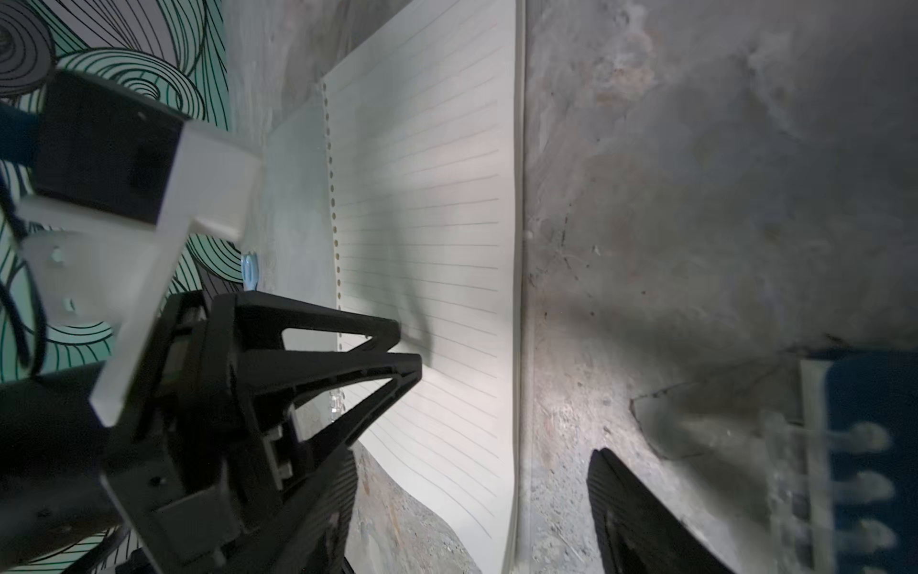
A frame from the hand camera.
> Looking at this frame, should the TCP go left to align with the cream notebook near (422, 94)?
Yes
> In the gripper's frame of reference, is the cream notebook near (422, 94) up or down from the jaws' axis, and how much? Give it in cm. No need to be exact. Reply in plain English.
The up/down offset of the cream notebook near (422, 94) from the tool axis, in the end effector's frame, is 9 cm up.
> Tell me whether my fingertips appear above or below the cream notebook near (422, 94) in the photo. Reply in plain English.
In the photo, the fingertips are below the cream notebook near (422, 94).
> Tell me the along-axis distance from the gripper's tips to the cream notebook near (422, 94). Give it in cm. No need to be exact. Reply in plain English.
The forward offset of the cream notebook near (422, 94) from the gripper's fingertips along the gripper's pointing direction is 13 cm.
